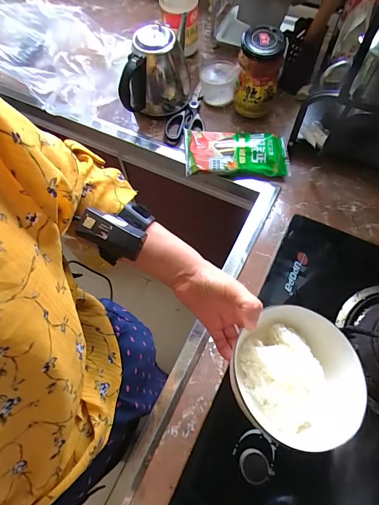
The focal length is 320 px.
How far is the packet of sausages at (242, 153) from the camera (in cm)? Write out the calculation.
Edge pixels: (185, 152), (287, 155)
Physical size ≈ 21.2 cm
Apparent size = √((287 - 185)² + (155 - 152)²) = 102 px
Distance from the camera = focal length × physical size / apparent size = 320 × 21.2 / 102 = 66.5 cm
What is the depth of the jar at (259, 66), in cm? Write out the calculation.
Edge pixels: (266, 26), (252, 118)
Physical size ≈ 18.9 cm
Apparent size = √((266 - 252)² + (118 - 26)²) = 93 px
Distance from the camera = focal length × physical size / apparent size = 320 × 18.9 / 93 = 65.0 cm
